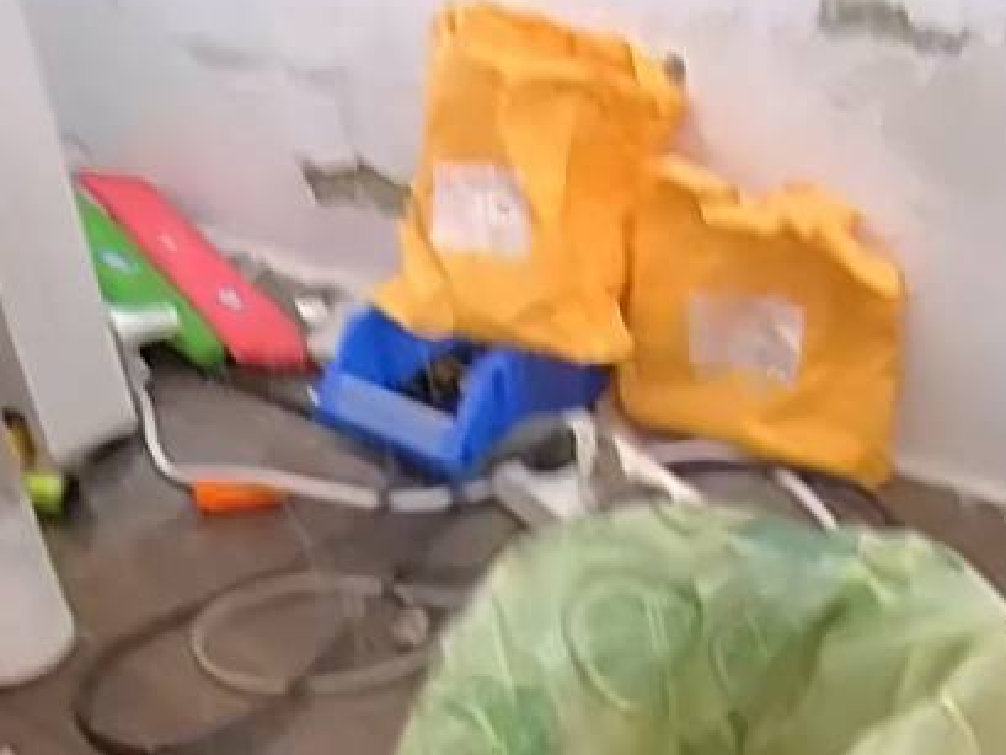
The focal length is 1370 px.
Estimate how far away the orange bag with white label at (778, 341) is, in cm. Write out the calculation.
Opposite edges: (796, 184), (796, 466)
True span ≈ 16.4 cm
Span in the image = 466 − 184 = 282 px
Depth = focal length × true span ÷ span in the image = 1370 × 16.4 ÷ 282 = 79.7 cm
